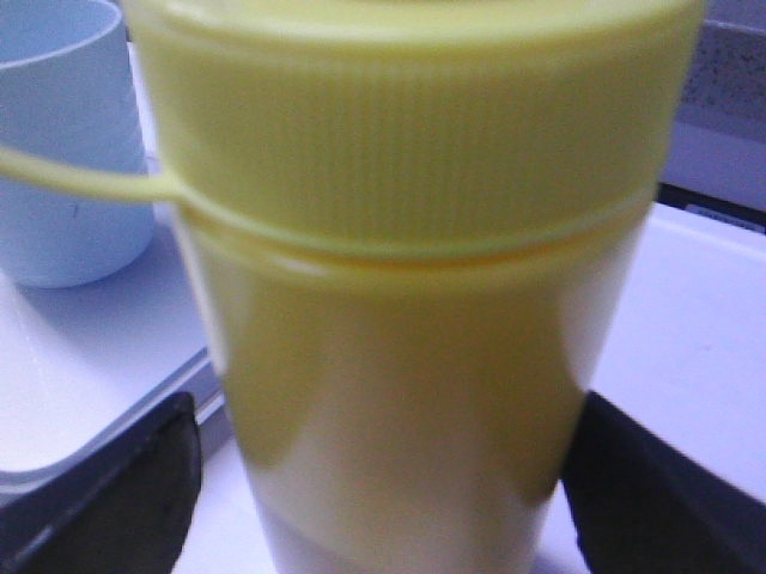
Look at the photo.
Determine the left-right offset of the cup near (67, 98) from the fingertips. Use a full sentence.

Laterally, the cup near (67, 98) lies away from the gripper tips by 3.6 inches to the left.

Would the gripper still be short of the cup near (67, 98) after advancing 4.4 inches in the direction it points? Reply YES or NO.

NO

How much do I need to move up or down, in my own frame, to center the gripper on the cup near (67, 98)? Use a full sentence.

The TCP, moving up or down in the tool frame to center on the cup near (67, 98), needs to go 2.3 inches up.

